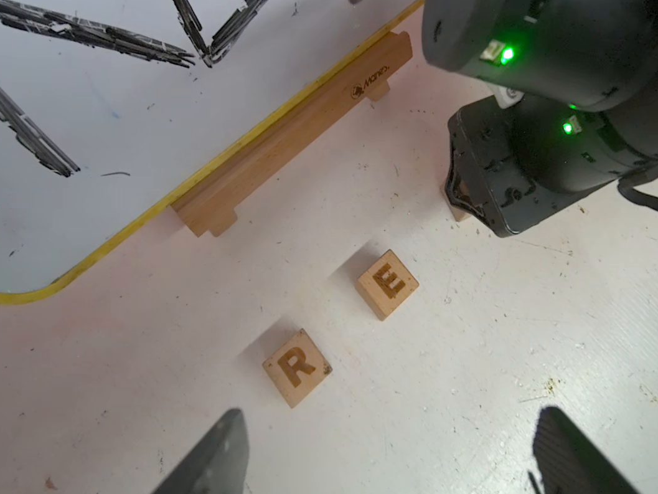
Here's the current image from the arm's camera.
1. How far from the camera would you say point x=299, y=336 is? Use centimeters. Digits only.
26.4
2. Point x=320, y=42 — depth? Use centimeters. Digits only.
26.6
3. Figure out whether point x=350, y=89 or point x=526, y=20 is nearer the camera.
point x=526, y=20
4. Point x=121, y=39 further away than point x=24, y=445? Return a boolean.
False
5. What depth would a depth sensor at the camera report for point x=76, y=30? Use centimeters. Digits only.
19.3
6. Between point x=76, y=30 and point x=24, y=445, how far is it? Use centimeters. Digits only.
22.3
